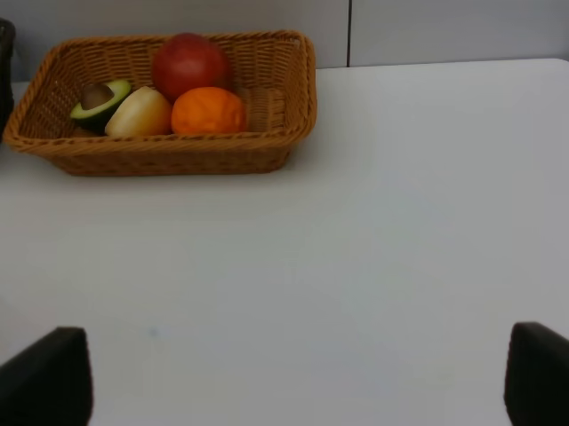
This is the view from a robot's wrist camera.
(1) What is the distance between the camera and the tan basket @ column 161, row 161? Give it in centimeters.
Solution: approximately 50.6 cm
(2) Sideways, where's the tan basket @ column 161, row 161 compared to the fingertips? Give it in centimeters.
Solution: left by 11.8 cm
